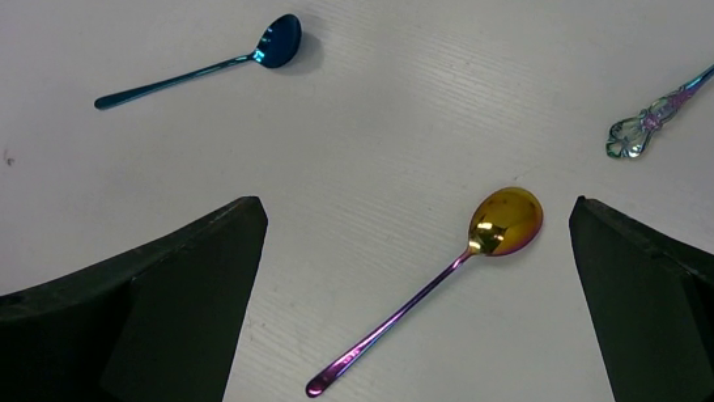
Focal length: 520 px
1. Would it be a mistake to describe the blue spoon at [209, 67] as being to the left of the ornate handle at [713, 67] in this photo?
A: yes
B: no
B
2. After mirroring the image horizontally, which of the two has the smaller x coordinate, the ornate handle at [713, 67] or the blue spoon at [209, 67]?
A: the ornate handle
B: the blue spoon
A
3. Were the photo printed and hung upside down on a wall, which of the gold-bowled spoon at [445, 276] or the ornate handle at [713, 67] would be seen nearer the floor?
A: the ornate handle
B: the gold-bowled spoon
A
